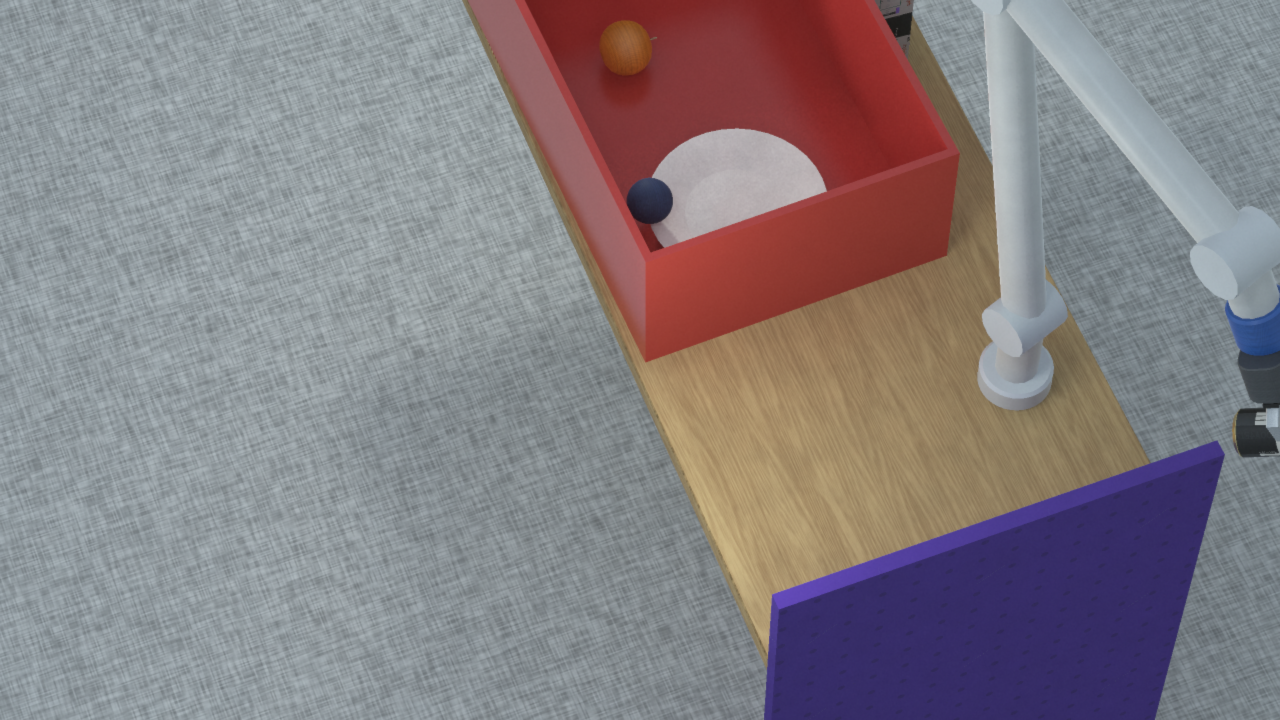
1. Is pixel (941, 592) nearer to the camera than pixel (204, 539), or the other way round?
Pixel (941, 592).
2. Estimate how far from the lens pixel (579, 90) is. Use m. A rough figure will do.
4.7 metres.
3. Please identify which of pixel (642, 279) and pixel (120, 219) is nearest the camera.
Pixel (642, 279).
4. What's the distance to the ball at (650, 200) from the camera position in m? A rough figure will do.
4.6 metres.
5. Now find how far pixel (941, 592) is from the ball at (650, 200). Use m. A rough figure will do.
0.6 metres.
6. Looking at this photo, what's the depth of pixel (821, 162) in m? A rough figure will do.
4.7 metres.
7. Judging from the image, how far is pixel (642, 279) from pixel (940, 379) in m? A rough figure will do.
0.4 metres.
